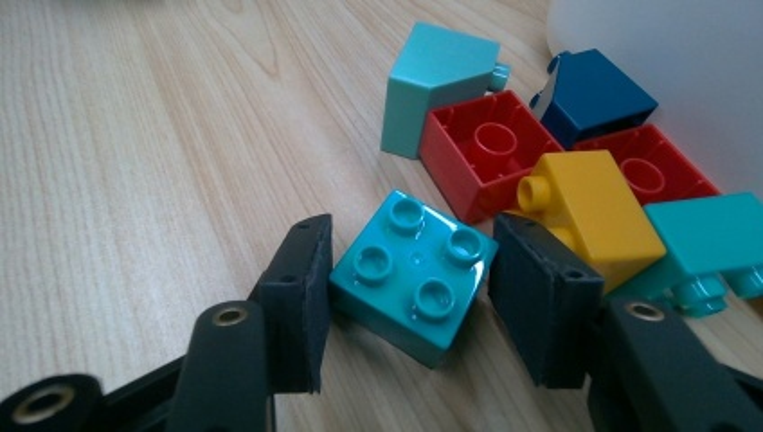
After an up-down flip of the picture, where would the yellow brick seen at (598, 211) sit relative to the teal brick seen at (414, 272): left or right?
right
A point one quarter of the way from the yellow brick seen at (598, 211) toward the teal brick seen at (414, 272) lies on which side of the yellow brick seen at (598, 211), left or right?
left
